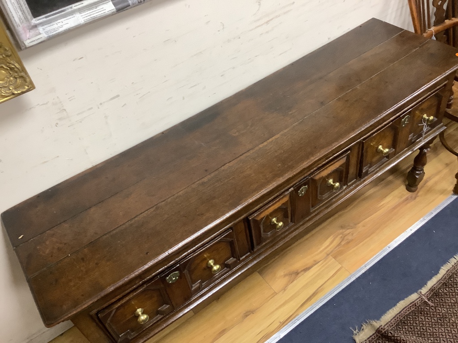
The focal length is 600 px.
Prompt: Can you tell how far the turned wooden leg at (418, 168) is from the camera? [m]
Response: 2.68 meters

Prompt: What's the camera's distance to the geometric moulded drawer front at (210, 262)? [m]
Response: 2.07 meters

